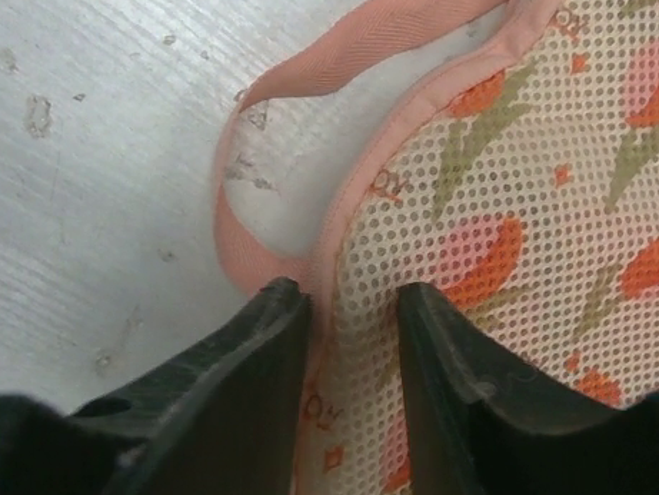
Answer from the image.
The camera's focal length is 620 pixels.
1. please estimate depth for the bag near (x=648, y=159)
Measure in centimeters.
17.0 cm
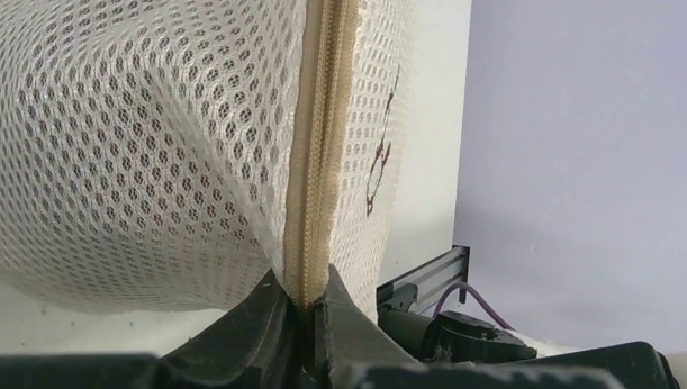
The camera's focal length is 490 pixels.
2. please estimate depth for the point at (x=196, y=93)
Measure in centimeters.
11.9 cm
